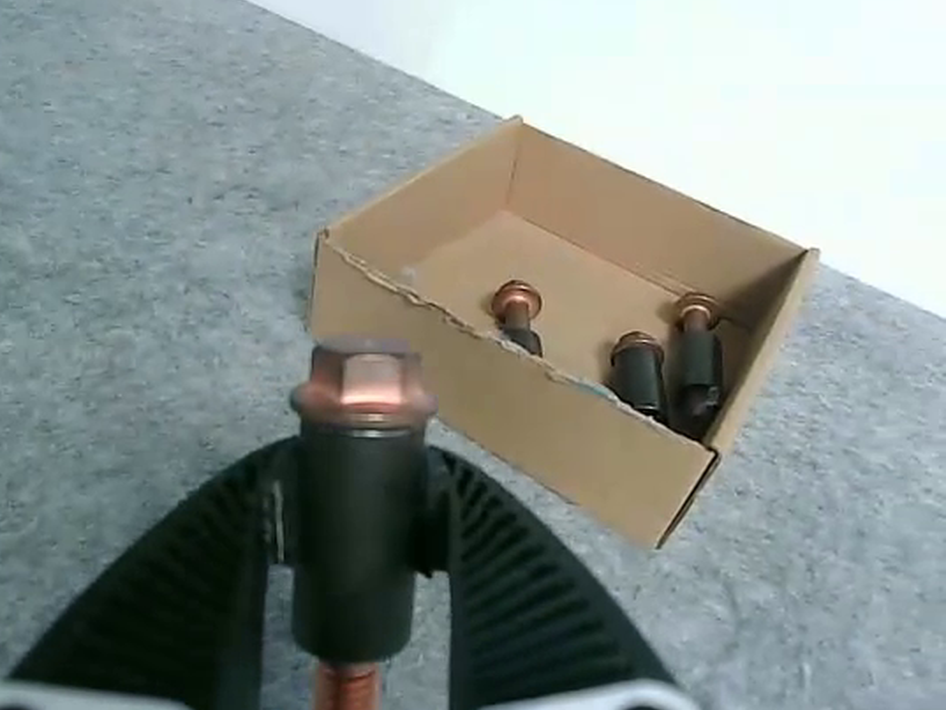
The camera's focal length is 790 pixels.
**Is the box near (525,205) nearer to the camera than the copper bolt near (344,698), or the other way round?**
the copper bolt

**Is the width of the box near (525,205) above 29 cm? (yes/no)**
no

